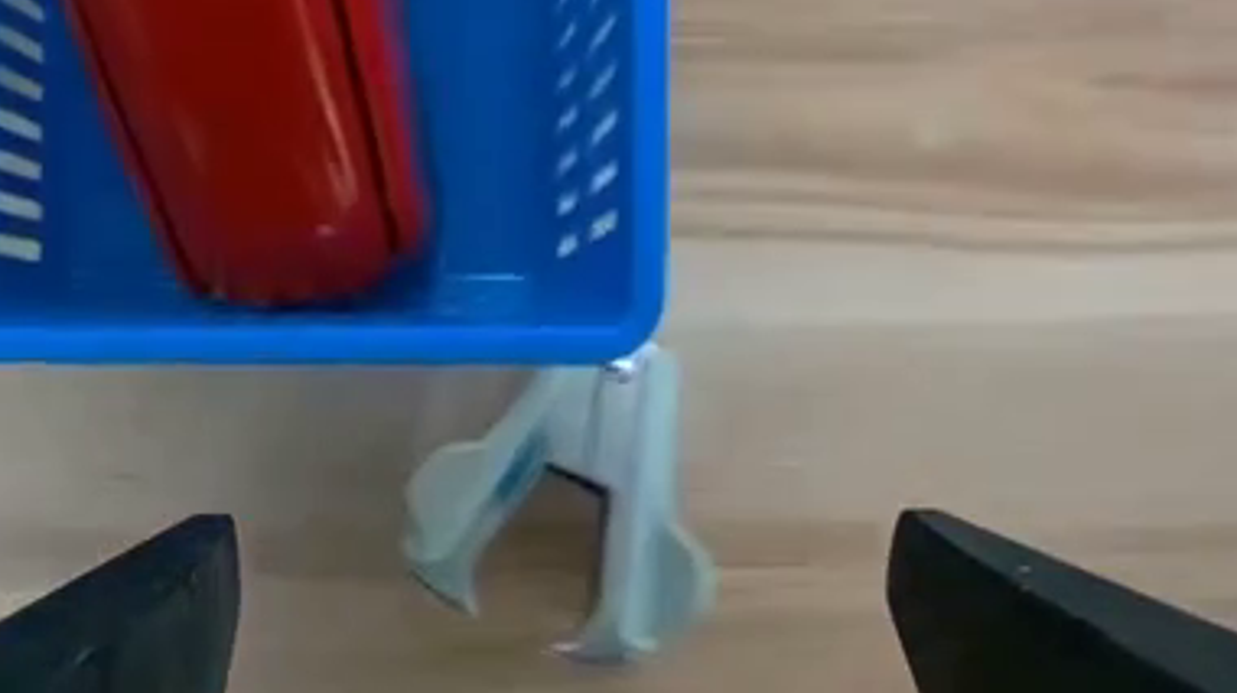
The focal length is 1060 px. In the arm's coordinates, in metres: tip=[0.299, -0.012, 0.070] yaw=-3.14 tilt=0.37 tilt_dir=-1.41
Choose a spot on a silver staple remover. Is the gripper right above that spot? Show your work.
Silver staple remover: at (636, 509)
Going straight down, the gripper lands at: (574, 478)
Offset right in the image ≈ 0.010 m
Offset up in the image ≈ -0.005 m
Image right, in the arm's axes = (cos(yaw), sin(yaw)) = (cos(-3.14), sin(-3.14)) = (-1.000, -0.002)
Image up, in the arm's axes = (-sin(yaw), cos(yaw)) = (0.002, -1.000)
Move = offset right × image right + offset up × image up = 0.010 × (-1.000, -0.002) + (-0.005) × (0.002, -1.000) = (-0.010, 0.005) m
Target = tip + move = (0.299, -0.012) + (-0.010, 0.005) = (0.289, -0.007) m
Distance to move = √((-0.010)² + 0.005²) = 0.011 m
Lined up (within 0.02 m)? 0.011 < 0.02, so yes
